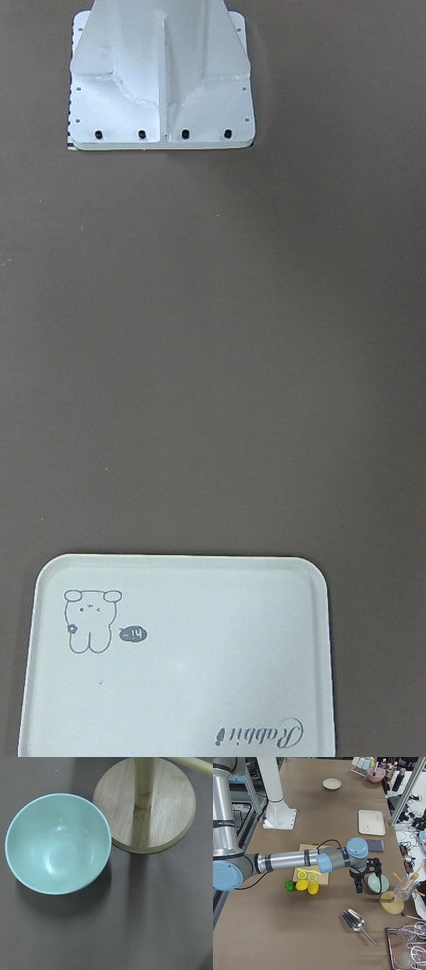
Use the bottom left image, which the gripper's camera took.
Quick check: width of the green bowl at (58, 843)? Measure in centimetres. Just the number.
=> 13.5
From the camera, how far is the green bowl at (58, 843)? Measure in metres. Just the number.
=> 0.411
